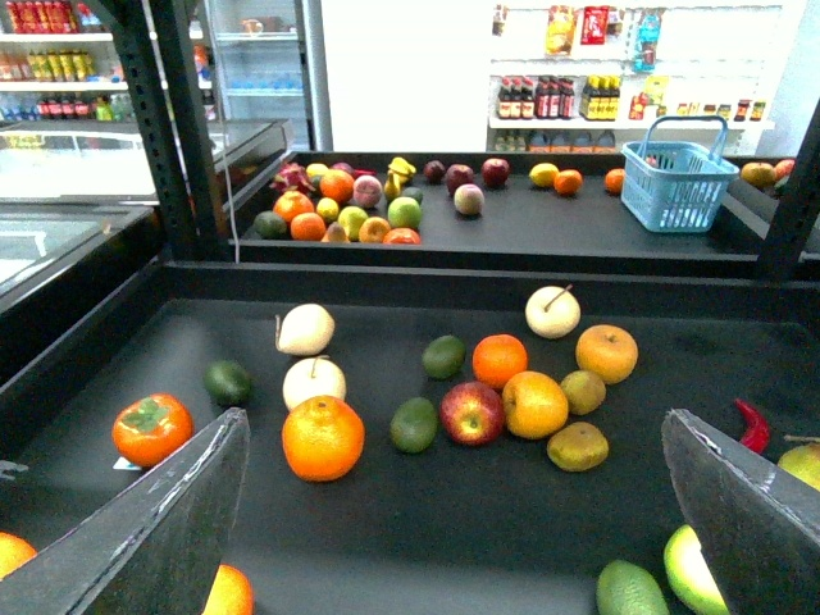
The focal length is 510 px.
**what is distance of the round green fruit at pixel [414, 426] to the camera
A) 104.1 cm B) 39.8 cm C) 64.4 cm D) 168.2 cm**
C)

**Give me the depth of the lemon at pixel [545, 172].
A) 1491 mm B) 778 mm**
A)

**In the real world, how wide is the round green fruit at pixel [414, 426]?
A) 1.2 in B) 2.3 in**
B)

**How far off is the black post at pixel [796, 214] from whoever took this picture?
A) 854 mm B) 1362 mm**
A)

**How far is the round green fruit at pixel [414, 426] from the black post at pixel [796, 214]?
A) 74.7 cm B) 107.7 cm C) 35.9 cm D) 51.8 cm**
A)

